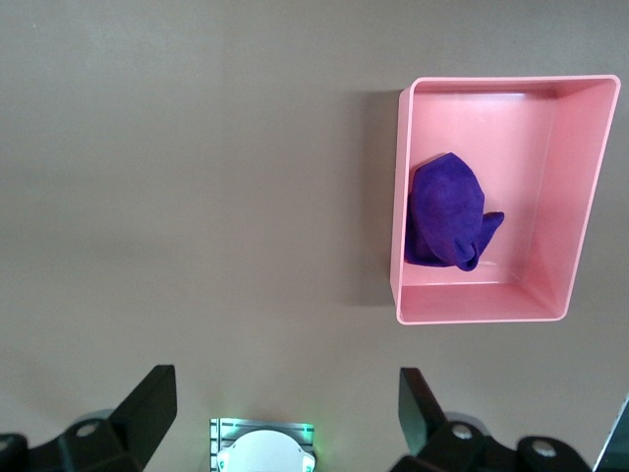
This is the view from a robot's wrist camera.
How far into the scene is the spot at pixel (x=541, y=329), counting from the camera?
1: 2.7 in 2: 25.7 in 3: 5.8 in 4: 12.2 in
2

How far into the scene is the spot at pixel (x=178, y=57), counting from the camera?
1: 19.7 in 2: 11.3 in
1

How far into the scene is the spot at pixel (x=530, y=92), counting from the camera?
1: 6.4 in 2: 13.9 in 3: 20.6 in 4: 9.4 in
3

How far into the scene is the spot at pixel (x=473, y=419), counting from the camera?
1: 80.2 in 2: 28.3 in 3: 47.6 in 4: 16.8 in
2

How far into the scene is the spot at pixel (x=372, y=97), counting from the camera?
1: 20.6 in 2: 33.1 in
1

